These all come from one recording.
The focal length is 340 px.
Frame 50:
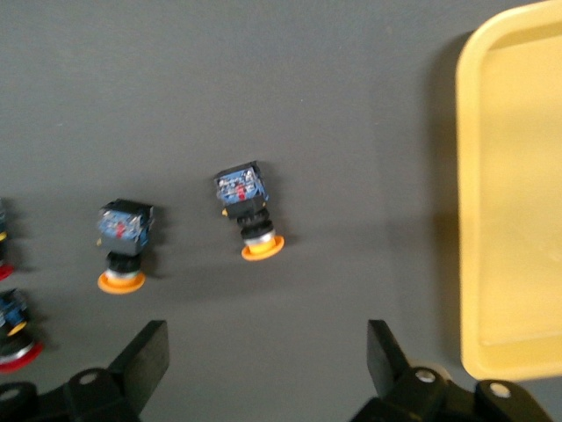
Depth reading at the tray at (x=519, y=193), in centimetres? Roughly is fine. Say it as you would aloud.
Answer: Twenty-nine centimetres.
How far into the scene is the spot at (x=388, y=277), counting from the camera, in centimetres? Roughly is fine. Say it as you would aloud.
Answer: Thirty-three centimetres.
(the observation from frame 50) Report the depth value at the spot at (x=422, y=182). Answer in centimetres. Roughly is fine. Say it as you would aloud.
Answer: Thirty centimetres.
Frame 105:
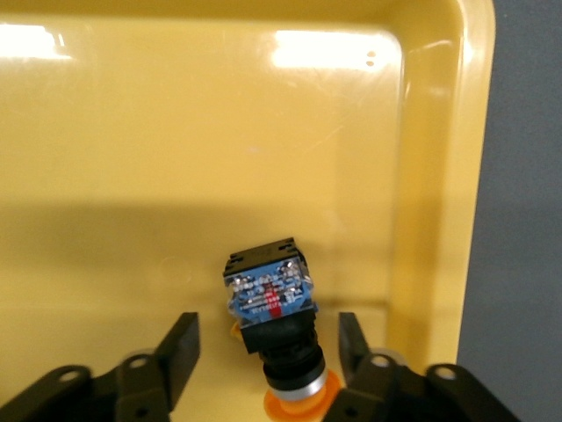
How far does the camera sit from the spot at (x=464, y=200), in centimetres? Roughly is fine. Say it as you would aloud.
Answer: Fourteen centimetres.
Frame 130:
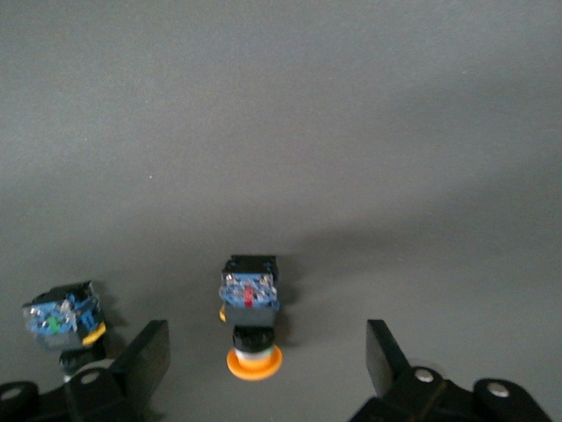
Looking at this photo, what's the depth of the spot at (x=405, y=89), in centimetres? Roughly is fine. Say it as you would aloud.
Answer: Twenty centimetres.
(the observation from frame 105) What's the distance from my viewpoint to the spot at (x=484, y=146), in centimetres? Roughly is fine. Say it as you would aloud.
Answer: Seventeen centimetres.
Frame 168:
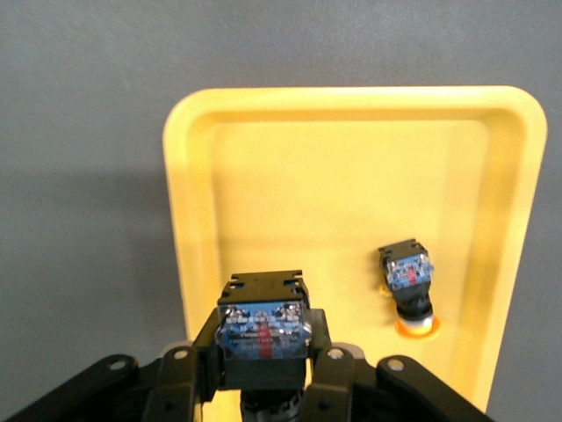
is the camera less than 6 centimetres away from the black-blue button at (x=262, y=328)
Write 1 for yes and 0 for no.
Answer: 0
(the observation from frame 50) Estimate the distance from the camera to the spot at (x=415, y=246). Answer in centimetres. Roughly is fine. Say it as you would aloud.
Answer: Thirty-two centimetres.
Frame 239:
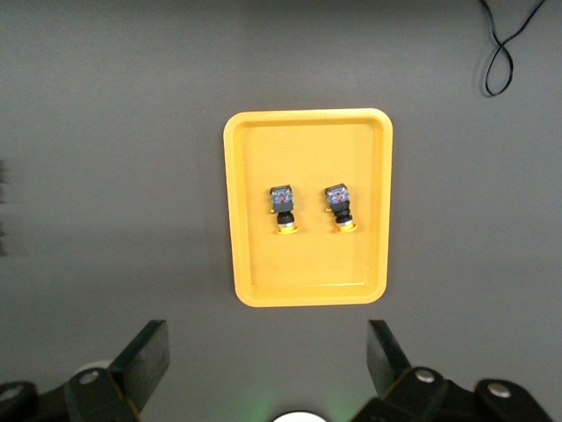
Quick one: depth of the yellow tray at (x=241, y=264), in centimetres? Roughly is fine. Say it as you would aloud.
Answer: Fifty-nine centimetres.
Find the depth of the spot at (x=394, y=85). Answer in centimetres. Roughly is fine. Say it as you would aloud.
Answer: Fifty-four centimetres.
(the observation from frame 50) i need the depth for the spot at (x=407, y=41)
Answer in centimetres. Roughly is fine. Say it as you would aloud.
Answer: Twenty-six centimetres.
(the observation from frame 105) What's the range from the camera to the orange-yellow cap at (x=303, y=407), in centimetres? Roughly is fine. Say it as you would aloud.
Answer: Fifteen centimetres.
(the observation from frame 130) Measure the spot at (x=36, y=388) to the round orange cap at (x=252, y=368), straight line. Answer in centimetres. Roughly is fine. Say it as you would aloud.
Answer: Fifteen centimetres.
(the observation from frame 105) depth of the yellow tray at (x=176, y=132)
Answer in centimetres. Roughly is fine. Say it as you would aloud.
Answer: Fifteen centimetres.
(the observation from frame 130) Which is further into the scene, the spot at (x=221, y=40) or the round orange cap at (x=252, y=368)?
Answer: The round orange cap at (x=252, y=368).
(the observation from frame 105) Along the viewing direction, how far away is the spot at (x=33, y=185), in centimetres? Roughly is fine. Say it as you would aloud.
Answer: Fifteen centimetres.
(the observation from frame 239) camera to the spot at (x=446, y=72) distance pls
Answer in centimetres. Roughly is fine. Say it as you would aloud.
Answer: Fifty-four centimetres.
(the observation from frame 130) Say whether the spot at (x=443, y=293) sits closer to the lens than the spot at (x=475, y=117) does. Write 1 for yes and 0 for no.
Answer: 0
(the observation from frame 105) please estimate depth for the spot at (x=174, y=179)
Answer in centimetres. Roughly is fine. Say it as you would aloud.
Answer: Sixteen centimetres.
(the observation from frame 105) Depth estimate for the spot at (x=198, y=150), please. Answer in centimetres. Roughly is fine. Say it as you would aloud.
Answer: Fifteen centimetres.
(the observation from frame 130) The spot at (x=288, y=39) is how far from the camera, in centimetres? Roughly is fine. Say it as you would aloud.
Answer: Twenty centimetres.
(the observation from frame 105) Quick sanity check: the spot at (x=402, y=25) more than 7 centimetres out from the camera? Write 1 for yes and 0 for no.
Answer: 1
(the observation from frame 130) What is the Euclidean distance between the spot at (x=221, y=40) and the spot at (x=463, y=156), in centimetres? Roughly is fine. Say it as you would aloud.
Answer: Sixteen centimetres.
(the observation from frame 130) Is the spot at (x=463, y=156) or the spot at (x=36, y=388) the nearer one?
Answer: The spot at (x=36, y=388).
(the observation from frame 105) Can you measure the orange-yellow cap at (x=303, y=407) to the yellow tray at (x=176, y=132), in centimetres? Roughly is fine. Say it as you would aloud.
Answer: Fourteen centimetres.
